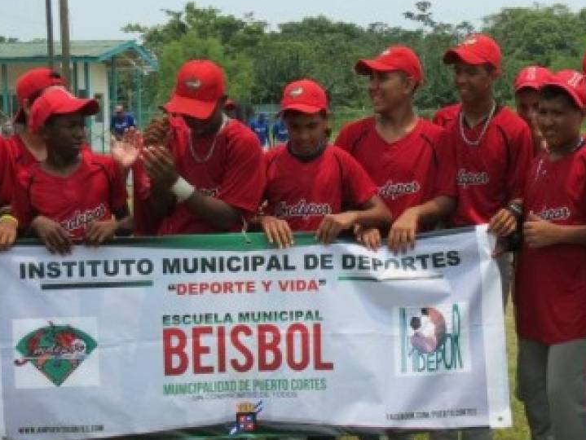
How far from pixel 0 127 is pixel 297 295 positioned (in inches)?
1019

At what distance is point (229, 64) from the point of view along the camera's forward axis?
58.6m

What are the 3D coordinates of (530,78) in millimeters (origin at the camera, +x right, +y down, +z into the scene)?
(1230, -732, 4937)

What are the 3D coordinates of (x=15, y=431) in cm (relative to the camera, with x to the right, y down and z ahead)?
(-135, 102, 459)

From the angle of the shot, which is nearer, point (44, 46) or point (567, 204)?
point (567, 204)

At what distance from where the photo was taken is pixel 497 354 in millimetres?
4697

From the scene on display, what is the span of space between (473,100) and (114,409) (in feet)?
7.81

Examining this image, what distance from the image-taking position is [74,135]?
14.7 ft

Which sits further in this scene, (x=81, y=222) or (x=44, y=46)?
(x=44, y=46)

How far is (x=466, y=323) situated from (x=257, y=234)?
113 cm

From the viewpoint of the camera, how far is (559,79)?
4.33 meters

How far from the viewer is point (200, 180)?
4.70 meters

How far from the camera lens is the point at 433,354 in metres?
4.71

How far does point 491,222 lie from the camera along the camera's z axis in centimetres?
458

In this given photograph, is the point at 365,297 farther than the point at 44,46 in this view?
No

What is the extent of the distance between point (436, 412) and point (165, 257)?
5.09 ft

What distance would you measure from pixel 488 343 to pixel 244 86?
5420 centimetres

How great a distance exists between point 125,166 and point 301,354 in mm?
1270

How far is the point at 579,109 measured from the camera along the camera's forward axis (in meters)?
4.33

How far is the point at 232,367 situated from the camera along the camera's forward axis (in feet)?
15.3

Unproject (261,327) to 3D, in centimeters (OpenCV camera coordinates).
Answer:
(-16, 53, 467)
